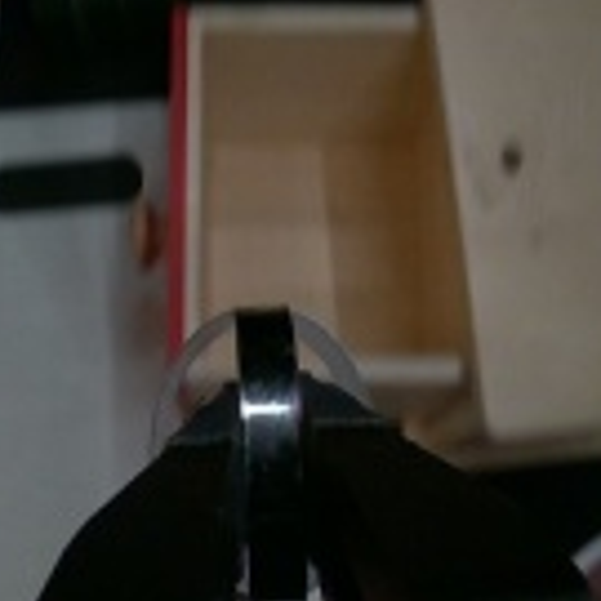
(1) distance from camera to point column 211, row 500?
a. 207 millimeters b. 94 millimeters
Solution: b.
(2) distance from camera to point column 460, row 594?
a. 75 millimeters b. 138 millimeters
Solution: a.
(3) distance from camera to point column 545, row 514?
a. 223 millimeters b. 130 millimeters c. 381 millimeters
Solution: c.
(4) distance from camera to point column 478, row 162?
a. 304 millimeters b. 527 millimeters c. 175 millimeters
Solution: a.
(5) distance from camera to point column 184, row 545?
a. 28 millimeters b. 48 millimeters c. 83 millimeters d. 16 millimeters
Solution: c.
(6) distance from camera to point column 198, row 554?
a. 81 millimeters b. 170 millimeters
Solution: a.
